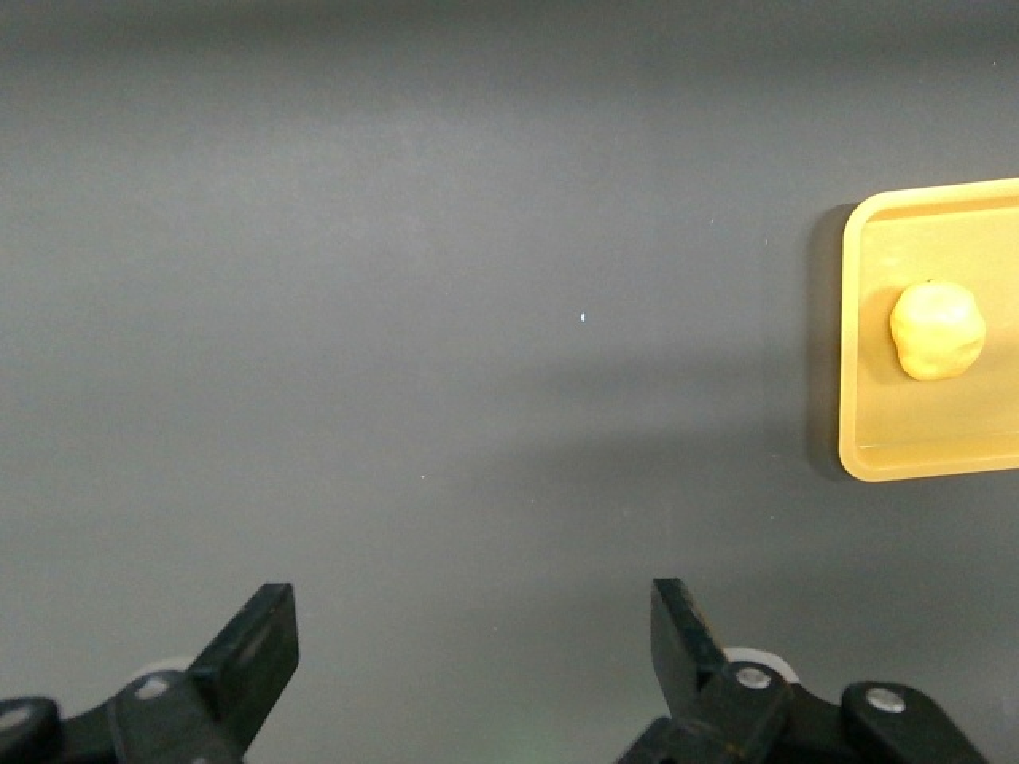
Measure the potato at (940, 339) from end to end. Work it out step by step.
Physical span ≈ 8.7 cm
Opposite edges: (927, 282), (949, 378)
Apparent span = √((949 - 927)² + (378 - 282)²) = 98 px
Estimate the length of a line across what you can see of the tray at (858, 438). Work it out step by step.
Physical span ≈ 26.6 cm
Opposite edges: (929, 188), (929, 476)
Apparent span = 476 - 188 = 288 px
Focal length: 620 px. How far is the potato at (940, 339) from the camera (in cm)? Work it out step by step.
Distance from the camera = focal length · physical span / apparent span = 620 · 8.7 / 98 = 55.0 cm
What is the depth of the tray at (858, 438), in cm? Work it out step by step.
Distance from the camera = focal length · physical span / apparent span = 620 · 26.6 / 288 = 57.3 cm
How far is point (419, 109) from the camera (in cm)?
53.1
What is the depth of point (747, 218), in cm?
55.0
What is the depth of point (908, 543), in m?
0.618
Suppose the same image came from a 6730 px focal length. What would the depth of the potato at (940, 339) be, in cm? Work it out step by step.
Distance from the camera = focal length · physical span / apparent span = 6730 · 8.7 / 98 = 597.5 cm
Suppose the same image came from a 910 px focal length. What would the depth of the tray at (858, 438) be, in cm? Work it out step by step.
Distance from the camera = focal length · physical span / apparent span = 910 · 26.6 / 288 = 84.0 cm
